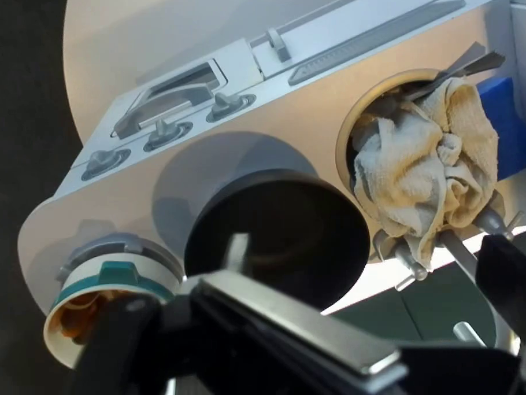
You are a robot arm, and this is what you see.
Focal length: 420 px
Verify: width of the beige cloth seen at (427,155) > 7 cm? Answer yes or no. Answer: yes
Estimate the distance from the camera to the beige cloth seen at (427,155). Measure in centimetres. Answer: 43.7 cm
